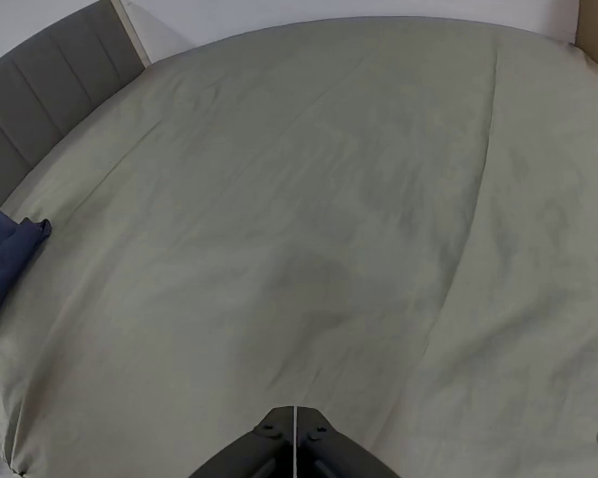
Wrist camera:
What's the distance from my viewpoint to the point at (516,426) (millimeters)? ~120 mm
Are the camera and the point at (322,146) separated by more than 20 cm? yes
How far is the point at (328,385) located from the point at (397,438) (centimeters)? ~5 cm
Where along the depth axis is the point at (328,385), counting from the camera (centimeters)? ~16 cm
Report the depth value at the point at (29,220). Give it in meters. ~0.35 m
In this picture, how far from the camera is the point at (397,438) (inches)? ~5 in
